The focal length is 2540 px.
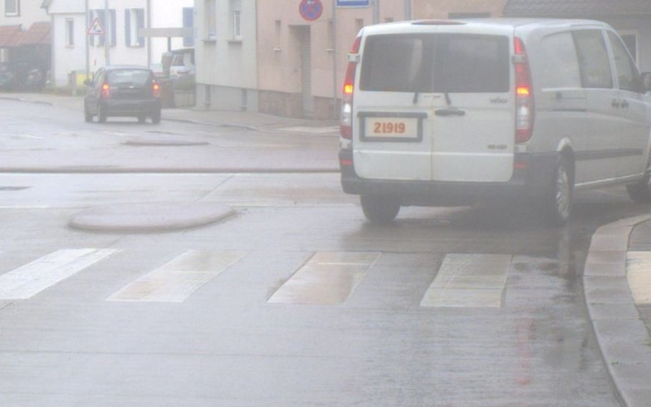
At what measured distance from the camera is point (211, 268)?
18.3m

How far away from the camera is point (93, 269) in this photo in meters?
18.3

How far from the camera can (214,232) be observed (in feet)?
72.2

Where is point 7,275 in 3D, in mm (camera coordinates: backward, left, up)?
(-17786, 2225, -508)

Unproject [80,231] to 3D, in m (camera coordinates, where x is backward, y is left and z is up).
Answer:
(-21.97, 2.12, -0.24)

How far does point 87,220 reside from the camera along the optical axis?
76.0ft

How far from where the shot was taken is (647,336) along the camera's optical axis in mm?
13272

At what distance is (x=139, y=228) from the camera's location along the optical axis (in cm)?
2178

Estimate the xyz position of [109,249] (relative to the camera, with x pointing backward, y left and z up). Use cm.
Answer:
(-2025, 172, -36)

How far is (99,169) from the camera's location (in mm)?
29895

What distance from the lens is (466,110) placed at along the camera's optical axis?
72.1 ft

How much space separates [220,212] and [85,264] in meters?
4.57

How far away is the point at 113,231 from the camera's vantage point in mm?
21788
